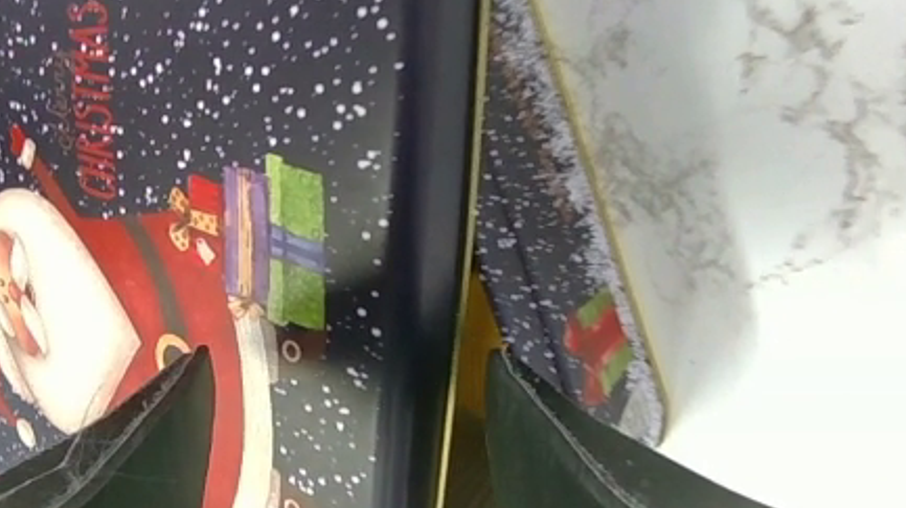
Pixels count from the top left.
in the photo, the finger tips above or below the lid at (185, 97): below
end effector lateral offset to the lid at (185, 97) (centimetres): left 3.0
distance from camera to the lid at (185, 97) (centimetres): 15.2
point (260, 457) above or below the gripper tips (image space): below
